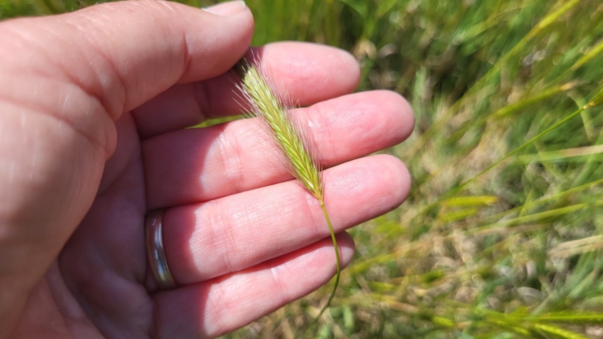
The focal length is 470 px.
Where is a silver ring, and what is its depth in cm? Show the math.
Position in the image: (157, 249)
Edges: (151, 211), (165, 289)
Span in the image = √((165 − 151)² + (289 − 211)²) = 79 px
Actual span ≈ 2.2 cm
Distance = focal length × actual span ÷ span in the image = 470 × 2.2 ÷ 79 = 13.1 cm
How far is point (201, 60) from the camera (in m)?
0.126
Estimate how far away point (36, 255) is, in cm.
10.3
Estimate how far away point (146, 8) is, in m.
0.117
